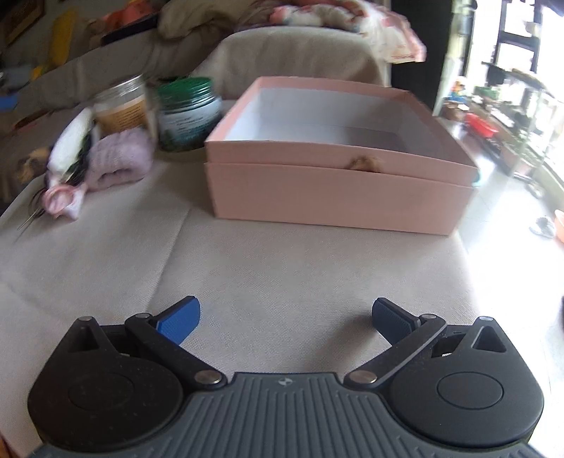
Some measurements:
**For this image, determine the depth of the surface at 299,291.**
Roughly 16.1 centimetres from the viewpoint.

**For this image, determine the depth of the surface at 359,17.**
Roughly 37.4 centimetres from the viewpoint.

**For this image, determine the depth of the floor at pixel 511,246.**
Roughly 93.2 centimetres from the viewpoint.

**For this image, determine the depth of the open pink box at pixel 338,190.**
Roughly 17.4 centimetres from the viewpoint.

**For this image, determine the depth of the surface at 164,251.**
Roughly 18.0 centimetres from the viewpoint.

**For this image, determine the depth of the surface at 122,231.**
Roughly 19.5 centimetres from the viewpoint.

